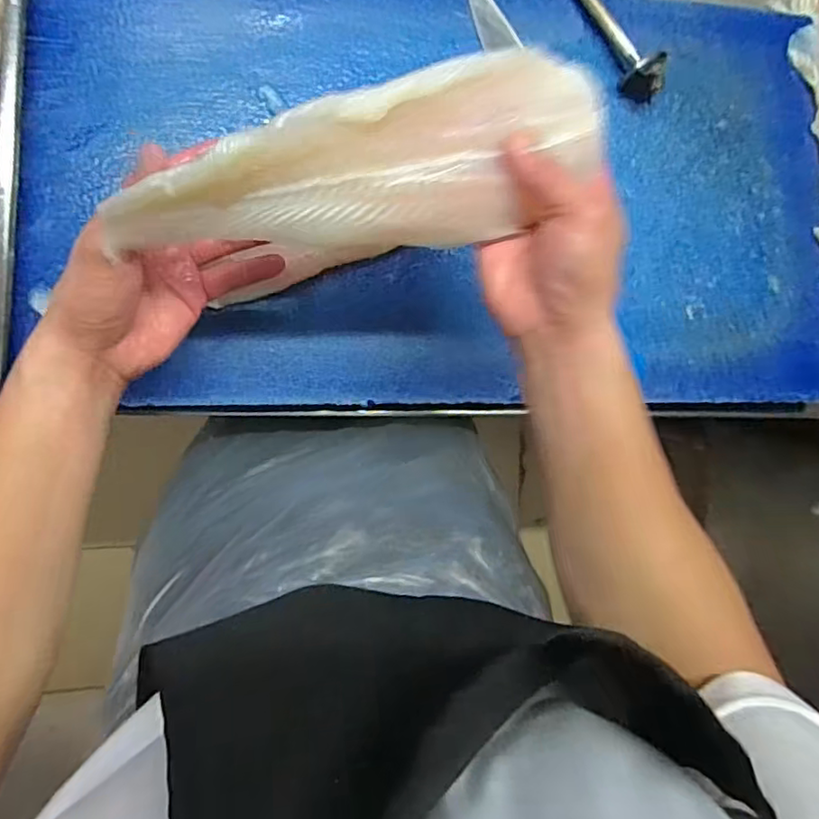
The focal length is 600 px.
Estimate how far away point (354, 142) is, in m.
0.302
